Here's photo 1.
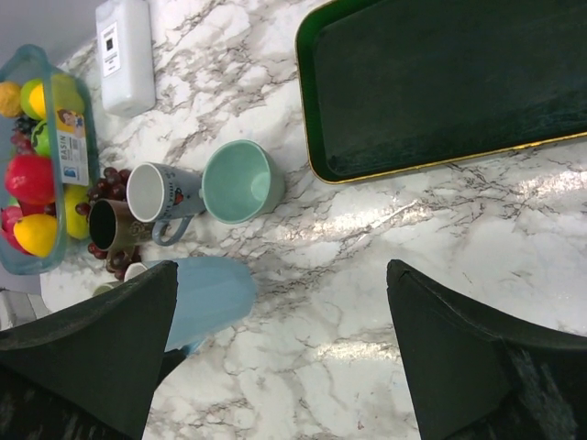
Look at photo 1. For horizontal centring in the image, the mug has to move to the right.
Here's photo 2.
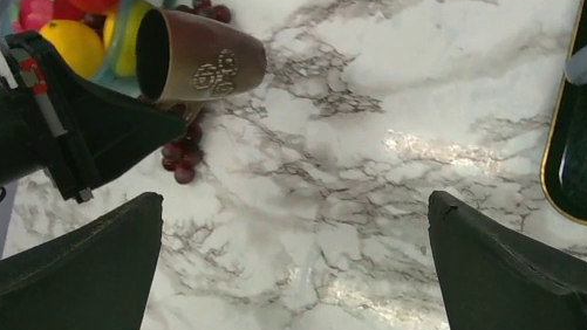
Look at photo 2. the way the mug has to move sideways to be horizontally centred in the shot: right.
